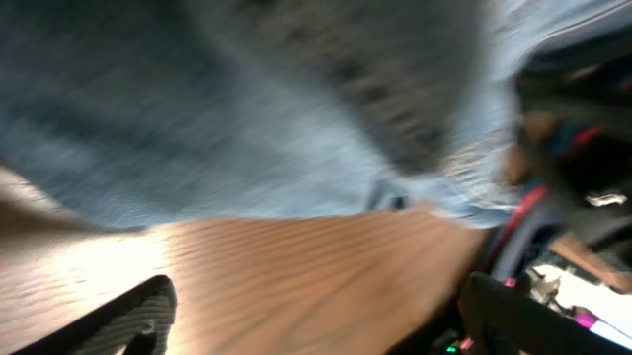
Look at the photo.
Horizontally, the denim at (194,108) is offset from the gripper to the left.
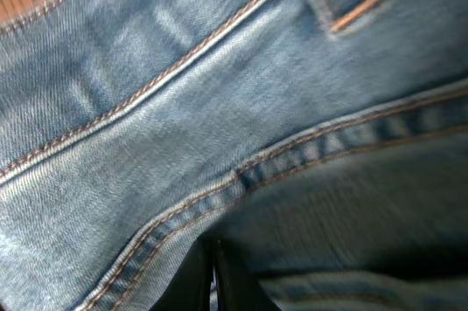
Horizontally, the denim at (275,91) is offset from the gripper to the right.
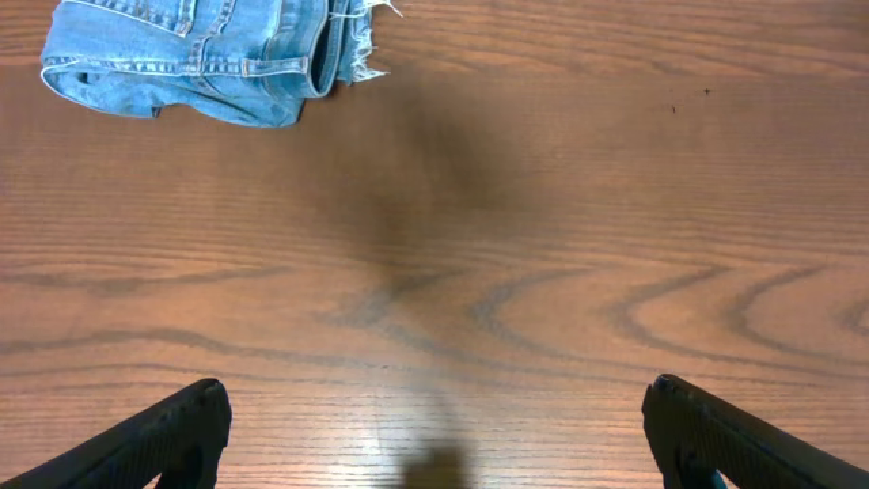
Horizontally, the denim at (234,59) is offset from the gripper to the left.
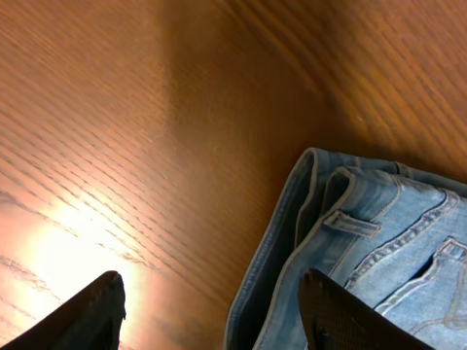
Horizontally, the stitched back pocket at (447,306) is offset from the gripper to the right.
